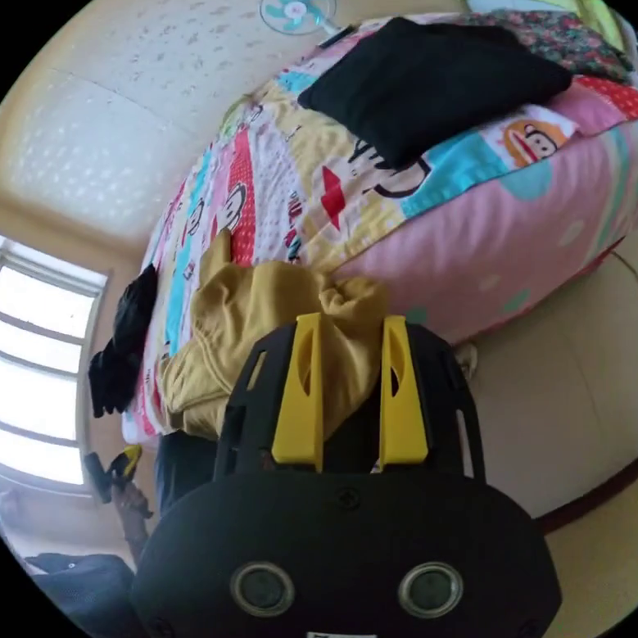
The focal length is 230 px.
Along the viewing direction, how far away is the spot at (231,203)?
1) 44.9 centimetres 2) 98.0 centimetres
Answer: 1
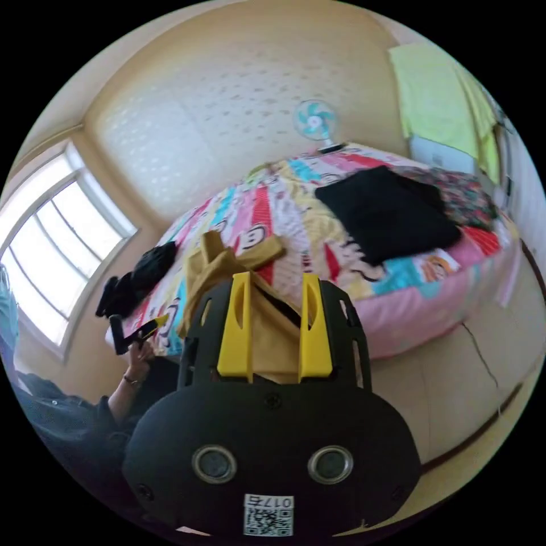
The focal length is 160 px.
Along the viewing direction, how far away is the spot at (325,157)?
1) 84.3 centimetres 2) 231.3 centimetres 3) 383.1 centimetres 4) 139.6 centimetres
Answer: 1
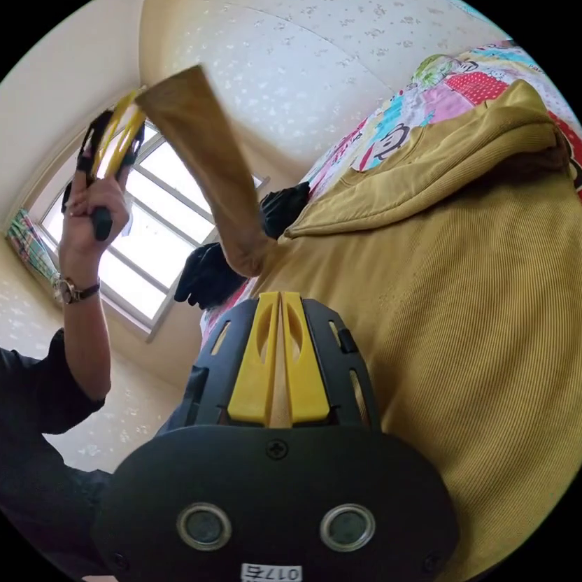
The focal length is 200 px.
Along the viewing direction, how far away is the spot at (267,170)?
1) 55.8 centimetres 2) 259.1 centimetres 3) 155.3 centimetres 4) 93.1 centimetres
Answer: 3
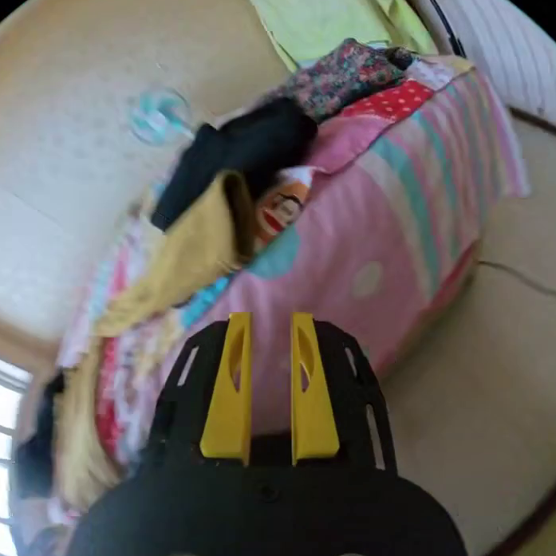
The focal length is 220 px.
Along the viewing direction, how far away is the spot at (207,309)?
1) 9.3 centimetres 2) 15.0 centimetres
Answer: 2
